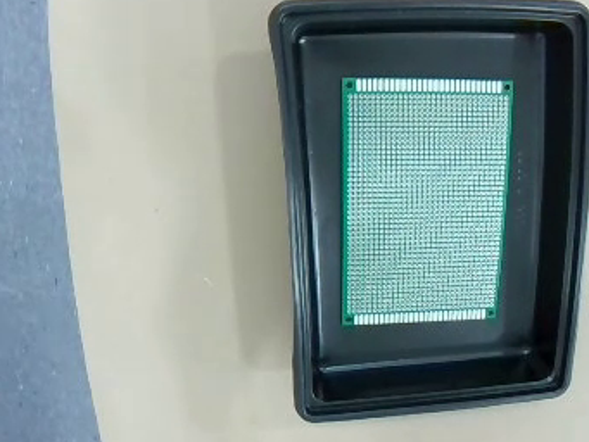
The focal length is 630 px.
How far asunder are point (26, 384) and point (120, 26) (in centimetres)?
123.7

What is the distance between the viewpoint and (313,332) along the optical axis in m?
0.283

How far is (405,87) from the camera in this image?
27.2 cm

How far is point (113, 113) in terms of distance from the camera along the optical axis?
0.273 metres

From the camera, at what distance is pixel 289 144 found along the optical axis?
0.809 feet

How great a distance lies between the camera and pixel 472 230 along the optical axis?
0.292 meters

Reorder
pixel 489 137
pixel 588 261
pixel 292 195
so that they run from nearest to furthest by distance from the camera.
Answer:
1. pixel 292 195
2. pixel 489 137
3. pixel 588 261

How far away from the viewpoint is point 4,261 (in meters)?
1.204

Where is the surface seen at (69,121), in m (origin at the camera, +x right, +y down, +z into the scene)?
(-0.104, -0.048, 0.274)

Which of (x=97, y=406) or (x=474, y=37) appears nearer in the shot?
(x=474, y=37)

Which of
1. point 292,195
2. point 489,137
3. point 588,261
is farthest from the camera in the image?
point 588,261

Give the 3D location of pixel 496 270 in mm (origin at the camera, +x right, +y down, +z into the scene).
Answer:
(101, 23, 298)

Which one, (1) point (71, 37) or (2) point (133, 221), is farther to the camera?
(2) point (133, 221)

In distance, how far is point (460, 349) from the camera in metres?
0.309

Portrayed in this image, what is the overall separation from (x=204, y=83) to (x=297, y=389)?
146mm

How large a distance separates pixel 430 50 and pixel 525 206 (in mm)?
88

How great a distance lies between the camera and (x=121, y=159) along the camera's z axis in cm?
28.0

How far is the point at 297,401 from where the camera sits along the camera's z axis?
0.921ft

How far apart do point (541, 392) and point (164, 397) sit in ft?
0.645

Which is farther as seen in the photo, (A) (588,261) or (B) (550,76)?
(A) (588,261)

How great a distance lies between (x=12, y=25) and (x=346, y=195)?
1.038 meters

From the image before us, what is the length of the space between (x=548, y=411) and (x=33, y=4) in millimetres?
1112

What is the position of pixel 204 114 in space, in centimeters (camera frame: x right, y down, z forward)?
(-4.0, -4.8, 27.6)
